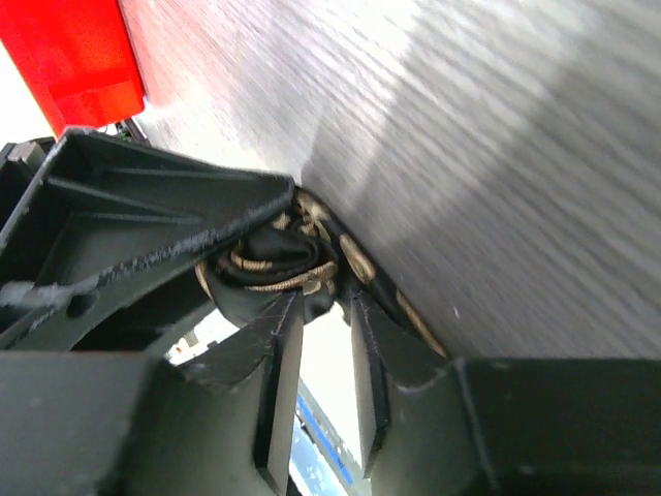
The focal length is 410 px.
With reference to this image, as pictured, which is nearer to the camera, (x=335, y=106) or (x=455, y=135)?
(x=455, y=135)

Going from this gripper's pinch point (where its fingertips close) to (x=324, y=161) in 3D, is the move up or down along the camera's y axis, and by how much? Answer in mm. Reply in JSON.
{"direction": "up", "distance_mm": 48}

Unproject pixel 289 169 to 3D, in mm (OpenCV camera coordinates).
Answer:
(-17, -32, 167)

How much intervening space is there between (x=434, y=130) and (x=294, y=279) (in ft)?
0.232

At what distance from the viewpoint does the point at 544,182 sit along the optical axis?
75 mm

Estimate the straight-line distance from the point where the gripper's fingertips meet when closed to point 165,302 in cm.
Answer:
6.4

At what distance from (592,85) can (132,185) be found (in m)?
0.145

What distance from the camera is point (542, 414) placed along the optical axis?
0.032m

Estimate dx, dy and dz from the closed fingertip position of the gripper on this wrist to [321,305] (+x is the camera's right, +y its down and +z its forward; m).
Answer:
(-0.001, 0.004, 0.004)

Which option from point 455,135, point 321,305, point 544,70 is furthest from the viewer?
point 321,305

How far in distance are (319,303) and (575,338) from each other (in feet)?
0.289

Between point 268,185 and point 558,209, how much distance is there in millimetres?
104

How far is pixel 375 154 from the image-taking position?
0.373 feet

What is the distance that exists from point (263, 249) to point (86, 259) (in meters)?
0.058

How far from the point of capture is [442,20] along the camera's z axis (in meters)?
0.077

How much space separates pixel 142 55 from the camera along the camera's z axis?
0.963 feet

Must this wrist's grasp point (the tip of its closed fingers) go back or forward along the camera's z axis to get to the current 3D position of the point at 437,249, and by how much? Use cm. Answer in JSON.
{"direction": "back", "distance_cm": 4.0}

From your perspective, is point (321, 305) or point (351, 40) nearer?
point (351, 40)

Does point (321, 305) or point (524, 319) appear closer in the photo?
point (524, 319)

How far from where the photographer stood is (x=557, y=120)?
0.222ft

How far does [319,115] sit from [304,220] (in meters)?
0.043

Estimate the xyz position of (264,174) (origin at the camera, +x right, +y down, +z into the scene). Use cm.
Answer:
(-2.6, -2.8, 15.5)

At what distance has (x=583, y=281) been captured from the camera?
7.7 cm

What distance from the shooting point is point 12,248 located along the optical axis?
0.116 metres

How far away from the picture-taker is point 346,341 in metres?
0.200

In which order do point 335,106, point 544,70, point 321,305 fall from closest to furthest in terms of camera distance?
point 544,70, point 335,106, point 321,305

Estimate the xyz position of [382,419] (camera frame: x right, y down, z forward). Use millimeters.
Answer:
(9, 30, 71)
